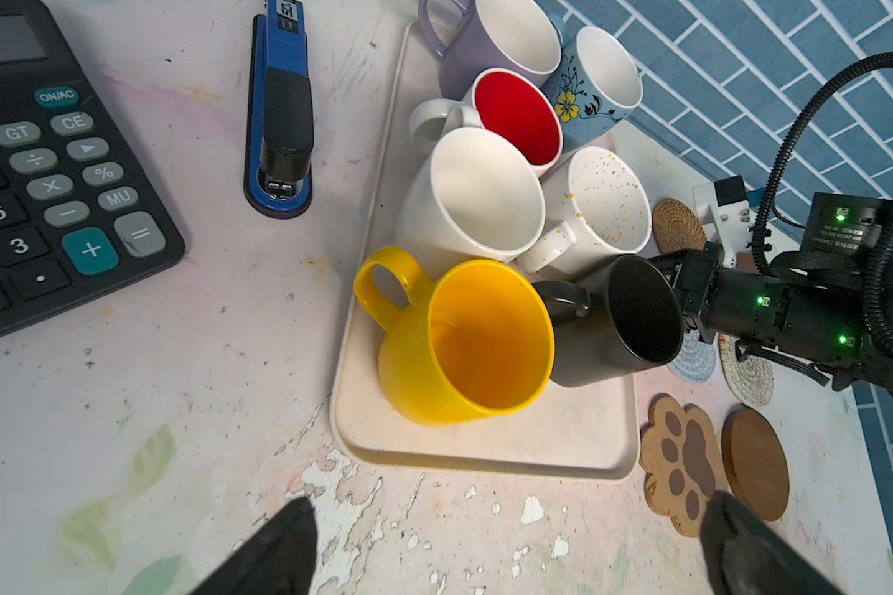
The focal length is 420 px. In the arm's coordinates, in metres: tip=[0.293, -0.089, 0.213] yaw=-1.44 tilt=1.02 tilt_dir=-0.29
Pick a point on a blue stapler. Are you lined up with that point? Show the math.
Blue stapler: pixel (279, 121)
Going straight down, the gripper lands at: (311, 491)
Offset right in the picture ≈ -0.062 m
Offset up in the picture ≈ 0.190 m
Picture right, in the arm's axes = (cos(yaw), sin(yaw)) = (cos(-1.44), sin(-1.44)) = (0.130, -0.991)
Picture up, in the arm's axes = (-sin(yaw), cos(yaw)) = (0.991, 0.130)
Move = offset right × picture right + offset up × picture up = -0.062 × (0.130, -0.991) + 0.190 × (0.991, 0.130) = (0.180, 0.086) m
Goal = tip + move = (0.293, -0.089) + (0.180, 0.086) = (0.473, -0.003) m
Length of the move = √(0.180² + 0.086²) = 0.199 m
Lined up (within 0.02 m)? 0.199 ≥ 0.02, so no
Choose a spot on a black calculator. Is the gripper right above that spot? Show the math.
Black calculator: pixel (23, 166)
Going straight down, the gripper lands at: (311, 491)
Offset right in the picture ≈ -0.164 m
Offset up in the picture ≈ 0.143 m
Picture right, in the arm's axes = (cos(yaw), sin(yaw)) = (cos(-1.44), sin(-1.44)) = (0.130, -0.991)
Picture up, in the arm's axes = (-sin(yaw), cos(yaw)) = (0.991, 0.130)
Move = offset right × picture right + offset up × picture up = -0.164 × (0.130, -0.991) + 0.143 × (0.991, 0.130) = (0.120, 0.181) m
Goal = tip + move = (0.293, -0.089) + (0.120, 0.181) = (0.413, 0.092) m
Length of the move = √(0.120² + 0.181²) = 0.217 m
Lined up (within 0.02 m)? 0.217 ≥ 0.02, so no
